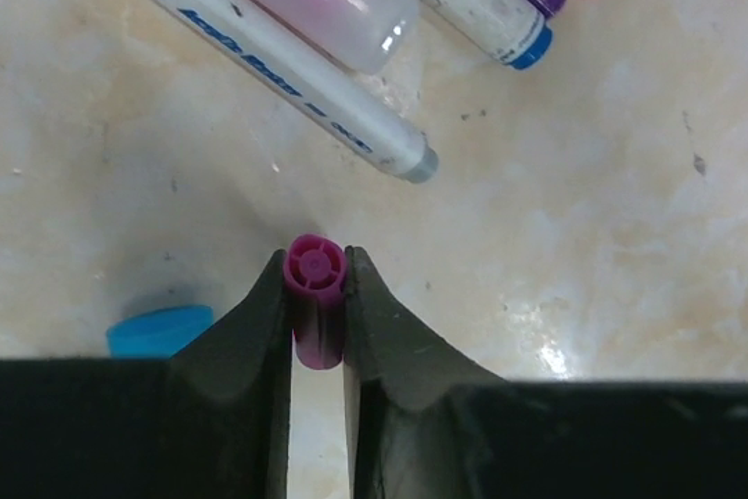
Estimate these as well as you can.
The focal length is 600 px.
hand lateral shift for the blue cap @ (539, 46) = right 5.3 centimeters
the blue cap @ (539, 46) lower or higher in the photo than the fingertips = higher
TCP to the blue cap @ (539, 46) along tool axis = 3.9 centimeters
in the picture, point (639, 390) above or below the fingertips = below
